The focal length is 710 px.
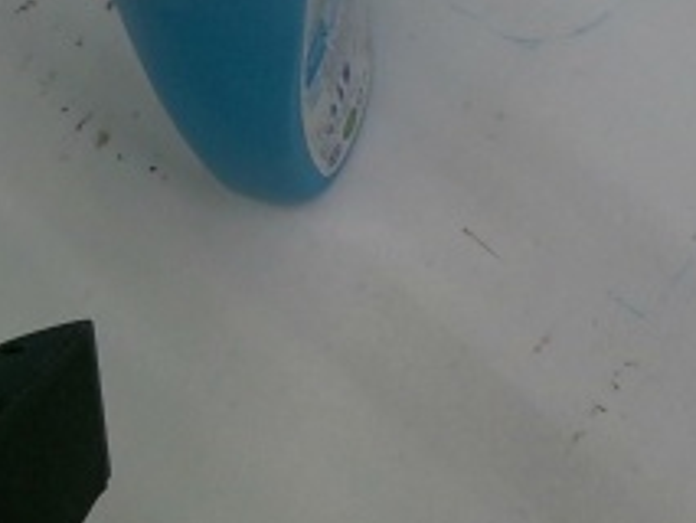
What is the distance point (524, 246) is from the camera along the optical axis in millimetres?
241

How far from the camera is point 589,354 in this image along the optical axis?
9.10 inches

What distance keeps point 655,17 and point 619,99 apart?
33 millimetres

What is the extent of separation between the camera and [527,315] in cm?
23.6

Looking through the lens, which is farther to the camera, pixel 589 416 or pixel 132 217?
pixel 132 217

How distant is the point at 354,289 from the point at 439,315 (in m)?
0.030

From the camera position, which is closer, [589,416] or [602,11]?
[589,416]

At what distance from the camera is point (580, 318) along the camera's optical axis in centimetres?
23.4

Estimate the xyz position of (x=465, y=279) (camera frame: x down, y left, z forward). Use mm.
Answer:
(6, -40, 241)

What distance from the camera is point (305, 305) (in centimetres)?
24.4

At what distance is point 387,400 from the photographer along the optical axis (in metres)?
0.235

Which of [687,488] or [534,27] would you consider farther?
[534,27]

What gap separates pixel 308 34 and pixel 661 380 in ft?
0.509

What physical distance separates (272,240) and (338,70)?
70 mm

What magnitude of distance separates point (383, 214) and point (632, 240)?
0.276ft

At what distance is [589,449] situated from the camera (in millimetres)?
225

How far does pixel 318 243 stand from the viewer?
0.248 meters

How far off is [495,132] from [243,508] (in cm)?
15.5

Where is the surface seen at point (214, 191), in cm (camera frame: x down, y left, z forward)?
(-2.5, 4.7, 25.6)

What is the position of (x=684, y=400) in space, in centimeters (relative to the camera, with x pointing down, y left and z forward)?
(4.5, -10.9, 22.5)

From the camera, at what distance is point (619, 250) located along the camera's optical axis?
237 mm
